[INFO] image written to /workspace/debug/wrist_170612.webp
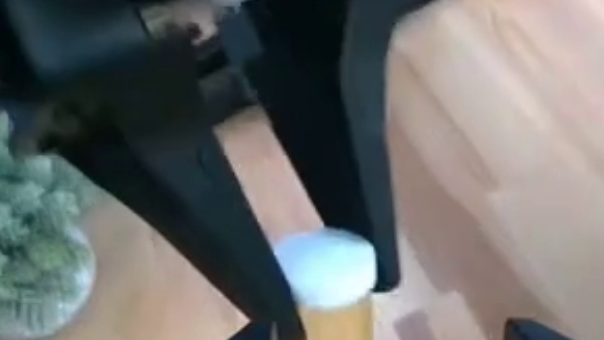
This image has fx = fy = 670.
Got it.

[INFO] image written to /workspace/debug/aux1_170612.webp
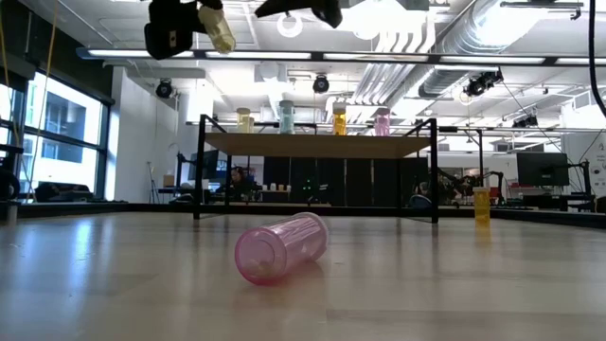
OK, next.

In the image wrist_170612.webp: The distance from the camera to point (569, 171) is 40.3 cm.
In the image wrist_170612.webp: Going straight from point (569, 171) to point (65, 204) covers 30.8 cm.
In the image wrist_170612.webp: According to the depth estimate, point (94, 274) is 49.5 cm from the camera.
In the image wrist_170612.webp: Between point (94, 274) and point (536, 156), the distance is 32.1 cm.
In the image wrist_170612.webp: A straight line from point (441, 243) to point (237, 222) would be 28.2 cm long.
